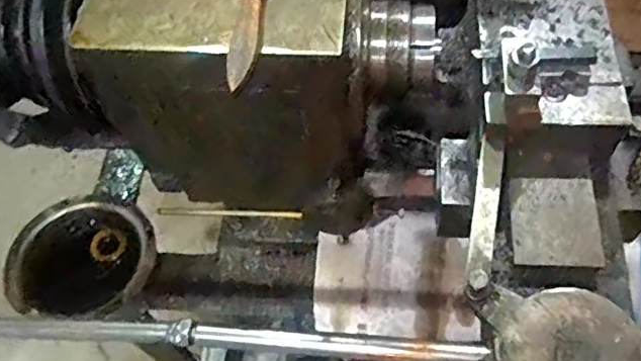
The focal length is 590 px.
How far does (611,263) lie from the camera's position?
0.43 m

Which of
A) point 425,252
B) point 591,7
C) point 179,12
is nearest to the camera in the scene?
point 179,12

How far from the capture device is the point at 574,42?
1.566 ft

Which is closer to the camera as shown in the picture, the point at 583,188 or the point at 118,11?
the point at 118,11

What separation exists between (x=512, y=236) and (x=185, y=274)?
34.5 cm

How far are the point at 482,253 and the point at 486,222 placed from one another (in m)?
0.03

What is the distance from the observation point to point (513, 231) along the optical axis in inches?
17.34

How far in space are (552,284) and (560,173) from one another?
3.71 inches

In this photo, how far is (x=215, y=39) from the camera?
37.4 centimetres

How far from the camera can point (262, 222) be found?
0.62 meters

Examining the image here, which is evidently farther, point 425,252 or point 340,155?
point 425,252

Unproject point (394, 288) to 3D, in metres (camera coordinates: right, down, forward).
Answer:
(0.075, 0.108, 0.583)

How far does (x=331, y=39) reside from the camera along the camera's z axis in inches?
14.56

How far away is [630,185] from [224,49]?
0.34 metres

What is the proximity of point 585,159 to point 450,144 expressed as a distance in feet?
0.37

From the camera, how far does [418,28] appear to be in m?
0.44

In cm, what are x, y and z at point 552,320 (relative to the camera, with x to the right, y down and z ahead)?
(16.1, 9.7, 39.6)

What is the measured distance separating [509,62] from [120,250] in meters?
0.43

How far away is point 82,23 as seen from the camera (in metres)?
0.39

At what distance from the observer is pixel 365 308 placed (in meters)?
0.60

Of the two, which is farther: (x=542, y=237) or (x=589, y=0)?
(x=589, y=0)

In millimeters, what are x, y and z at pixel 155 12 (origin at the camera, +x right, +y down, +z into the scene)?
(-106, -109, 396)

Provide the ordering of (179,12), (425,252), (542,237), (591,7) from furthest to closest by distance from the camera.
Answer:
1. (425,252)
2. (591,7)
3. (542,237)
4. (179,12)
